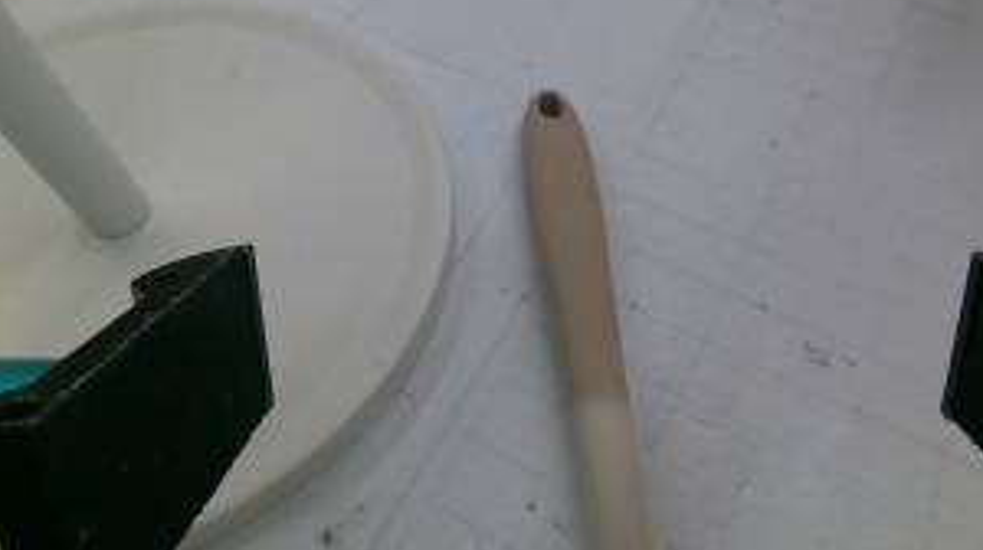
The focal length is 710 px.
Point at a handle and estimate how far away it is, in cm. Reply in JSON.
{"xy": [561, 171], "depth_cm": 22.9}
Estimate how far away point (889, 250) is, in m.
0.235
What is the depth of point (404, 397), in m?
0.202
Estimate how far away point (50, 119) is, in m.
0.179
